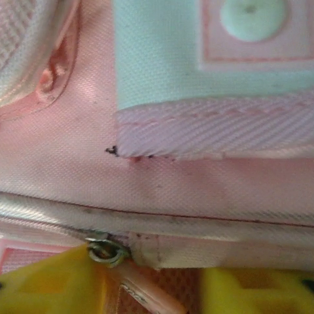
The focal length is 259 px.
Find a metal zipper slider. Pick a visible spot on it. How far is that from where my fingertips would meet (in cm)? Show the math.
Where the fingertips would meet: pixel (149, 255), depth ≈ 9.3 cm
Metal zipper slider: pixel (106, 250), depth ≈ 6.8 cm
Ahead = object depth − fingertip depth = 6.8 − 9.3 = -2.5 cm
Right of the fingertips ≈ -1.2 cm
Down from the fingertips ≈ -1.1 cm
Straight-line distance = √(ahead² + right² + down²) = √((-2.5)² + (-1.2)² + (-1.1)²) = 3.0 cm
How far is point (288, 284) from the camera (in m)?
0.06
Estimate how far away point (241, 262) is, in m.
0.06
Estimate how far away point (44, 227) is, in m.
0.07
